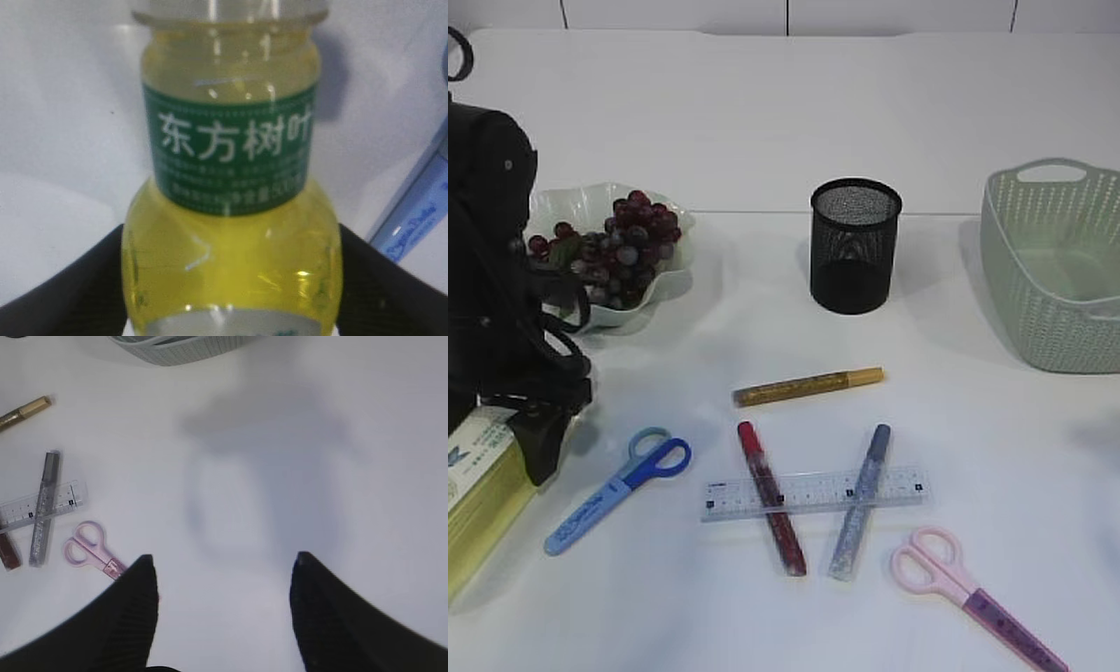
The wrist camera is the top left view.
My hand camera: how far up or down to the blue scissors seen at x=419, y=210 from my aim?

0.5 cm up

Q: lateral offset of the blue scissors seen at x=419, y=210 from the end effector's fingertips.

7.3 cm to the right

How far is the blue scissors seen at x=419, y=210 in front of your fingers, counting only the gripper's forward direction?

1.8 cm

